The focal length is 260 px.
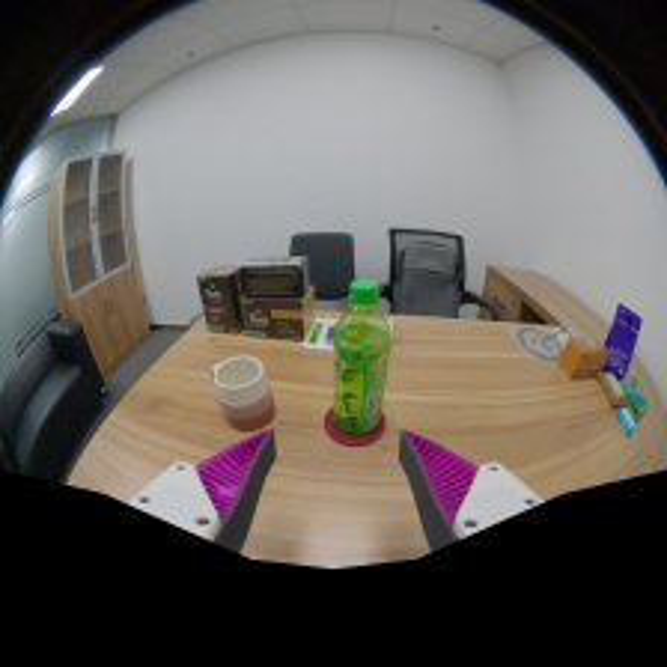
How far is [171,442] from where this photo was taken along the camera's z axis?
0.305m

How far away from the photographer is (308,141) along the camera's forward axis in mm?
1275

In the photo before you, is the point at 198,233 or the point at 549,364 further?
the point at 198,233

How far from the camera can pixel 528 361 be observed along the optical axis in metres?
0.457

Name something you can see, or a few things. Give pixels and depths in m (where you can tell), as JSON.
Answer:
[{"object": "wooden table", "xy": [448, 388], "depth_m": 0.411}, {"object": "cream cup", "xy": [242, 385]}, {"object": "wooden cabinet", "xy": [102, 245]}, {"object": "bottle", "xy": [358, 364], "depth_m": 0.274}, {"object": "purple box", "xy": [623, 334]}, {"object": "red coaster", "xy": [355, 439], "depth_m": 0.327}]

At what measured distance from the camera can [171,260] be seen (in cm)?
175.3

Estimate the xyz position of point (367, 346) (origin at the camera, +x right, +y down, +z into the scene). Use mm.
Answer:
(33, 15, 265)

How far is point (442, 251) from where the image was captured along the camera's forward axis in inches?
44.48

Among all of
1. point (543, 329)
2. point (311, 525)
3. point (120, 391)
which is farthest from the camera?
point (120, 391)

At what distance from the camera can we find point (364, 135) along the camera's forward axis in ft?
4.016

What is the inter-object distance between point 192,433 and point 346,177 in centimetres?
153.4

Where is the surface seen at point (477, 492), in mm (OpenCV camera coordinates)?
(53, 59, 71)

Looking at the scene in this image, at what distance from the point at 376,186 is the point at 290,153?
0.582 metres

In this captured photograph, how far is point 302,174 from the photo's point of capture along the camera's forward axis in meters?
1.387

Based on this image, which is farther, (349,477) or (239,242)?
(239,242)

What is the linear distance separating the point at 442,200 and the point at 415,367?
4.437ft

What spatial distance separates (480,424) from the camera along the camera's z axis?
33.2 centimetres

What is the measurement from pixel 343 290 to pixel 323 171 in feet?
2.498
